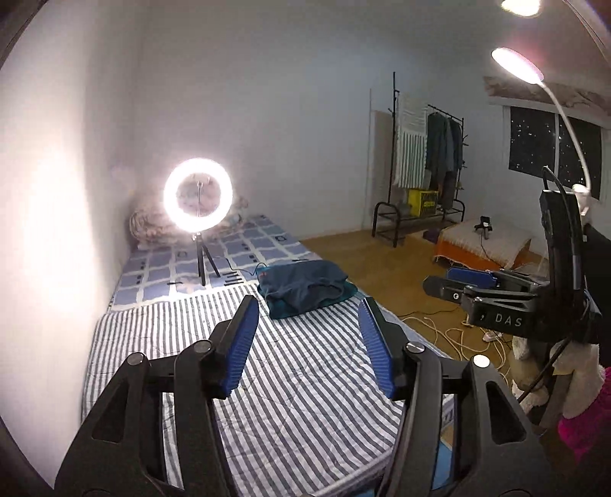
shallower of the surface at (209, 303) and the surface at (175, 135): surface at (209, 303)
the surface at (209, 303) to the surface at (463, 208) straight line (feet): 11.0
camera depth of the surface at (463, 208) (feet): 9.1
closer one (the surface at (430, 160), the surface at (301, 319)): surface at (301, 319)
